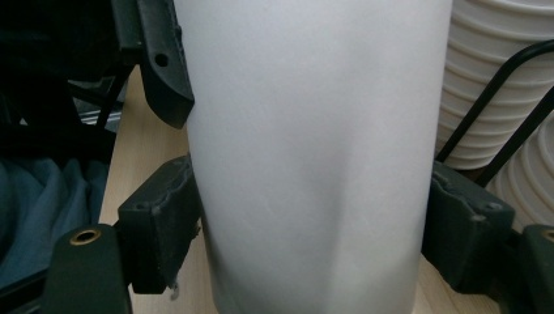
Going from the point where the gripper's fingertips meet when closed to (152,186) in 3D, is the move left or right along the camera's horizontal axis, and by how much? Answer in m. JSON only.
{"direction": "left", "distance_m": 0.041}

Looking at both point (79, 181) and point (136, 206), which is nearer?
point (136, 206)

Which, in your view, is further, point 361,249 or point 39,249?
point 39,249

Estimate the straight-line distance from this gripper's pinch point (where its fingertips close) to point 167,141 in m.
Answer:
0.218

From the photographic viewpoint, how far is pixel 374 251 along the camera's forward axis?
0.067m

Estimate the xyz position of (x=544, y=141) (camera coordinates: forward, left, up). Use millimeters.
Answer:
(142, -134, 7)

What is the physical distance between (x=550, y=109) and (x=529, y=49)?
0.033 m

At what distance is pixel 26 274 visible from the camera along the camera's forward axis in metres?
0.198

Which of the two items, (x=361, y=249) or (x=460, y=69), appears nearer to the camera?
(x=361, y=249)

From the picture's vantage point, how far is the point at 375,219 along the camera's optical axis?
6.4 centimetres

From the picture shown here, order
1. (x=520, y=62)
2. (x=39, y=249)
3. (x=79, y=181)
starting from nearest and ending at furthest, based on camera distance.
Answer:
(x=520, y=62)
(x=39, y=249)
(x=79, y=181)

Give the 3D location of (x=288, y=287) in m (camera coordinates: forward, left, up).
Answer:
(0.068, -0.003, -0.031)

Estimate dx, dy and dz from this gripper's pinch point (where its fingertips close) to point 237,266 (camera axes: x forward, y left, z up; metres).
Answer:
(-0.040, 0.019, -0.022)

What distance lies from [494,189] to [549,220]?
0.123 ft

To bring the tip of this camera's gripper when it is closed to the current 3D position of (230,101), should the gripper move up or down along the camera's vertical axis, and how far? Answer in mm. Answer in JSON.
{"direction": "up", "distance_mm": 18}

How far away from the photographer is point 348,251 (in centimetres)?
6.5

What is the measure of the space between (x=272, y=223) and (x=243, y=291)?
0.024 metres

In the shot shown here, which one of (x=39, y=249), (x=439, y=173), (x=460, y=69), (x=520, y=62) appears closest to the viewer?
(x=439, y=173)

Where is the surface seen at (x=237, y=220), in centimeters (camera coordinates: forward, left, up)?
(6.8, 0.9, -1.5)

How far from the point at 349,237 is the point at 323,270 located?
1.0 centimetres

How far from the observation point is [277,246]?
65 mm

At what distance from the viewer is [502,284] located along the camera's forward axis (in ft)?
0.213

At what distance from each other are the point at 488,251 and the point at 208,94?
0.074 meters

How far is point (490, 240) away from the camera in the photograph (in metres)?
0.065

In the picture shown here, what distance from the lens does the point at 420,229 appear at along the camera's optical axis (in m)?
0.075

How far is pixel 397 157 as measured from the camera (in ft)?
0.201

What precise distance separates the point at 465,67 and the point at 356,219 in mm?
164
